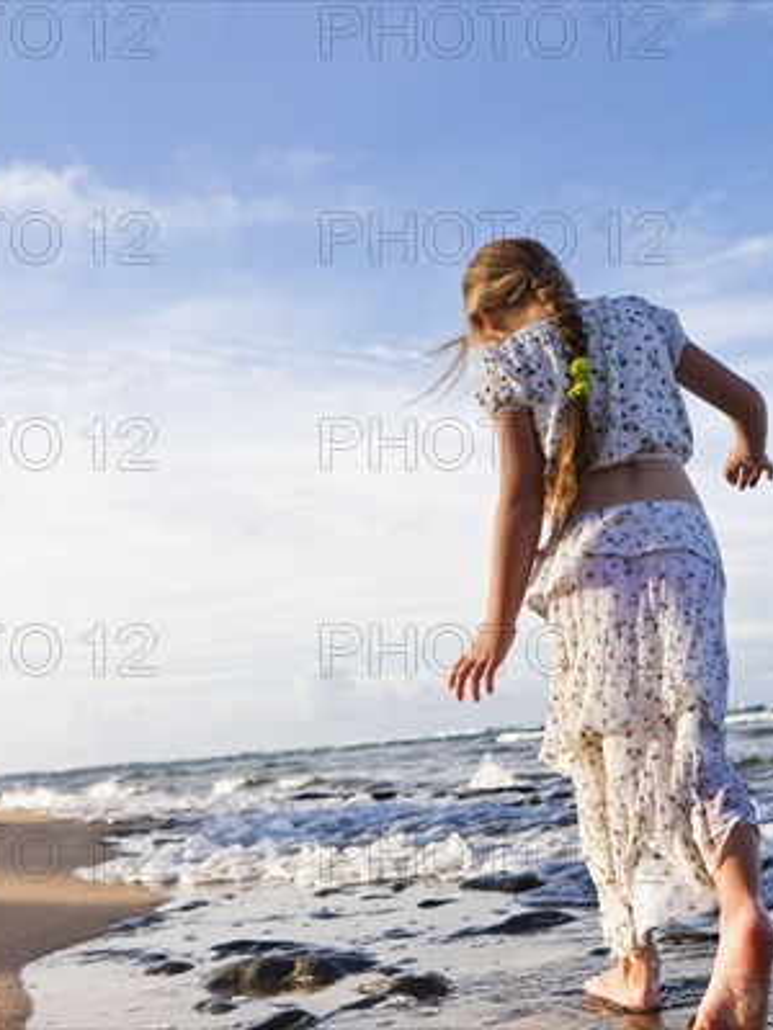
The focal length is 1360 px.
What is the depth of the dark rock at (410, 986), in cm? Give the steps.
Edges: (358, 990), (451, 984)
True size ≈ 28.5 cm
Size in pixels = √((451 - 358)² + (990 - 984)²) = 93 px
Depth = focal length × true size / size in pixels = 1360 × 28.5 / 93 = 416.8 cm
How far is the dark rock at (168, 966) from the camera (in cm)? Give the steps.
Edges: (146, 966), (194, 967)
True size ≈ 17.5 cm
Size in pixels = √((194 - 146)² + (967 - 966)²) = 48 px
Depth = focal length × true size / size in pixels = 1360 × 17.5 / 48 = 495.8 cm
